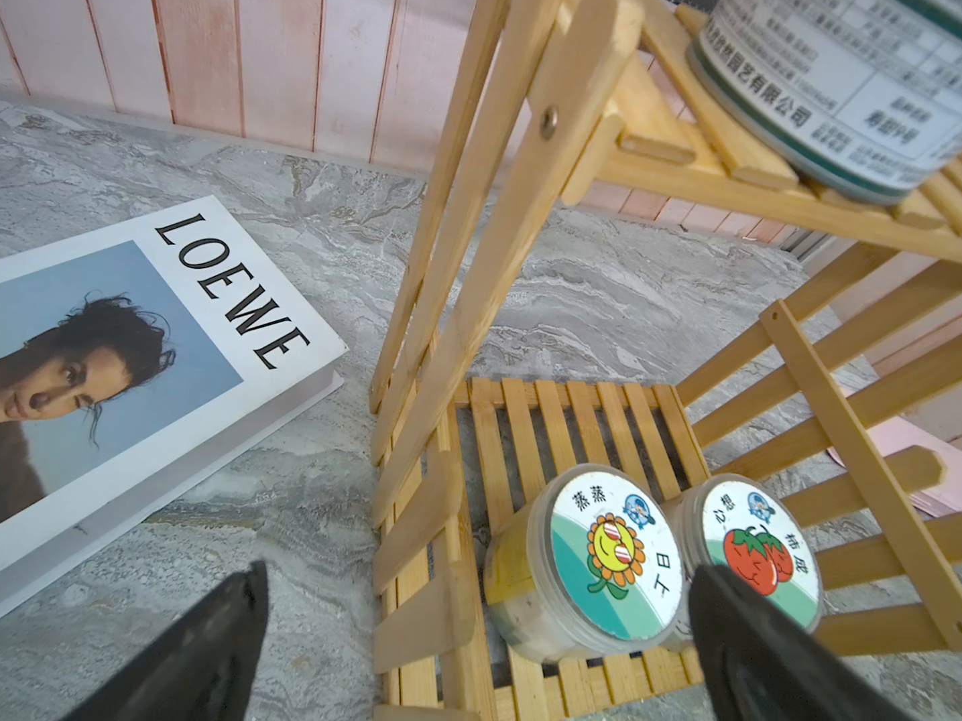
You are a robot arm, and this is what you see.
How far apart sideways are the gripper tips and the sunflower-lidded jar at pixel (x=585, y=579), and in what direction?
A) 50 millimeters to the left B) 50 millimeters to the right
B) 50 millimeters to the right
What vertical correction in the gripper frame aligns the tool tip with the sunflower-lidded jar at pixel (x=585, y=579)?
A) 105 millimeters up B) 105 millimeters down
B) 105 millimeters down
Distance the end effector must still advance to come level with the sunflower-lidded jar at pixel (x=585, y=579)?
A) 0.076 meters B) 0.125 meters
A) 0.076 meters
